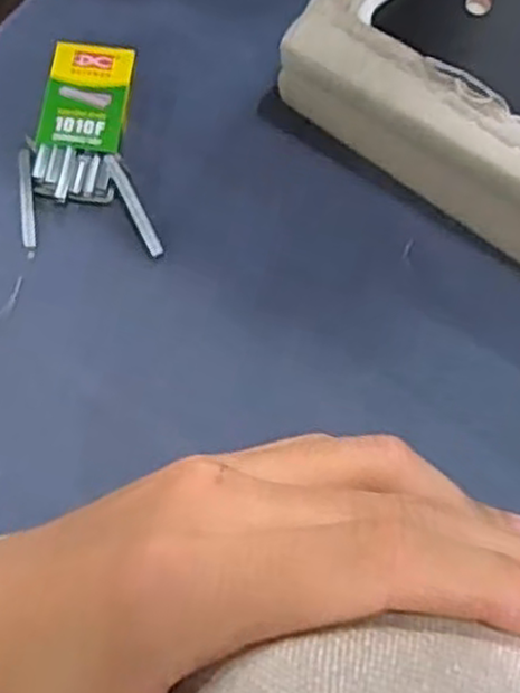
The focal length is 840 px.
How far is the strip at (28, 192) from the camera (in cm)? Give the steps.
Opposite edges: (23, 147), (29, 250)
Actual span ≈ 9.4 cm
Apparent span = √((29 - 23)² + (250 - 147)²) = 103 px
Depth = focal length × actual span / apparent span = 840 × 9.4 / 103 = 76.7 cm
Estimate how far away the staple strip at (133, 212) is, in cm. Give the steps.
Opposite edges: (108, 155), (157, 258)
Actual span ≈ 10.4 cm
Apparent span = √((157 - 108)² + (258 - 155)²) = 114 px
Depth = focal length × actual span / apparent span = 840 × 10.4 / 114 = 76.6 cm
